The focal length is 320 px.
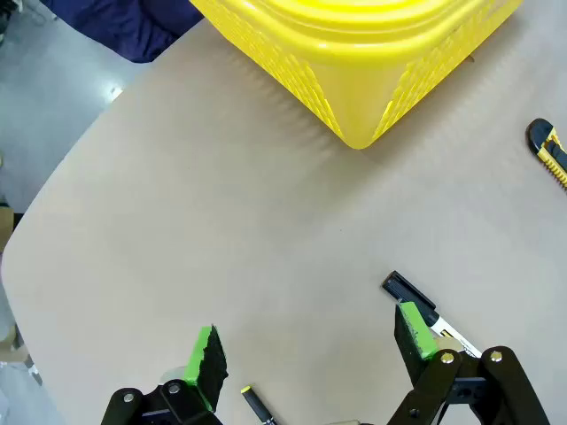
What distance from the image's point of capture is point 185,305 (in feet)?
0.854

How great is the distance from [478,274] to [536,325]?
78 millimetres

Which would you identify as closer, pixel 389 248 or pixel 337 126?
pixel 337 126

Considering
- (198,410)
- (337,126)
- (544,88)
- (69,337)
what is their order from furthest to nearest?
(69,337), (544,88), (337,126), (198,410)

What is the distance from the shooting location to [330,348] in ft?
0.760

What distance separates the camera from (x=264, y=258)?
0.252 m

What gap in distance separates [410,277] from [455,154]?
106 millimetres

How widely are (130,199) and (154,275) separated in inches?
3.07

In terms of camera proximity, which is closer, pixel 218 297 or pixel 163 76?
pixel 218 297

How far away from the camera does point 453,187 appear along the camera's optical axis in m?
0.229

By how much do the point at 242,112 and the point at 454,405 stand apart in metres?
0.312

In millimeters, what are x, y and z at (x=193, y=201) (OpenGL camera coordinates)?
(-77, 12, -271)

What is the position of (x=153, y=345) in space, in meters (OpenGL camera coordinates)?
(-0.118, -0.120, -0.261)

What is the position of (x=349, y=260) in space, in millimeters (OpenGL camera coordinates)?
(51, -35, -238)

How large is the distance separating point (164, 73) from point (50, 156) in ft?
5.639

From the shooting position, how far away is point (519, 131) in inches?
8.73

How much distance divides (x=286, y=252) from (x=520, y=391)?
0.650ft

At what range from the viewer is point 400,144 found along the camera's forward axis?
9.55 inches

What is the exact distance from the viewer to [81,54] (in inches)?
62.60

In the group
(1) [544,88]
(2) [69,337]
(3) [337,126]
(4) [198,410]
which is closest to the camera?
(4) [198,410]

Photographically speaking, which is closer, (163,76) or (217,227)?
(217,227)

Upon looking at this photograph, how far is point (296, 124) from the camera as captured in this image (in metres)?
0.262

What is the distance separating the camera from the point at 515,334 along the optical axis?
201 mm
